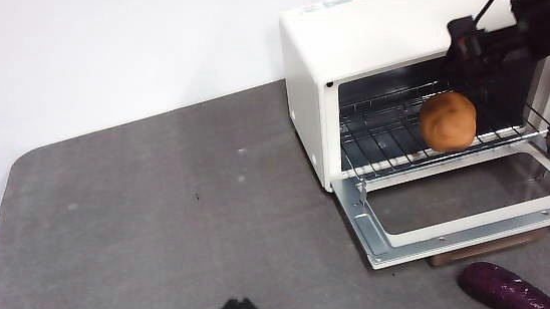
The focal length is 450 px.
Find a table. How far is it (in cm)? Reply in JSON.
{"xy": [142, 242], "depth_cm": 67.3}
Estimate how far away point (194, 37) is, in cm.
82.8
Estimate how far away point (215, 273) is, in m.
0.608
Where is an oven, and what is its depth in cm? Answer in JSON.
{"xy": [311, 92], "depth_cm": 56.7}
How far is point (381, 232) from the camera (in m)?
0.541
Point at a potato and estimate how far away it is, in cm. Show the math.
Location: (449, 119)
Edge pixels: (448, 91), (448, 151)
Span in the image = 151 − 91 = 60 px
Actual span ≈ 7.5 cm
Distance from the camera = focal length × actual span ÷ span in the image = 450 × 7.5 ÷ 60 = 56.2 cm
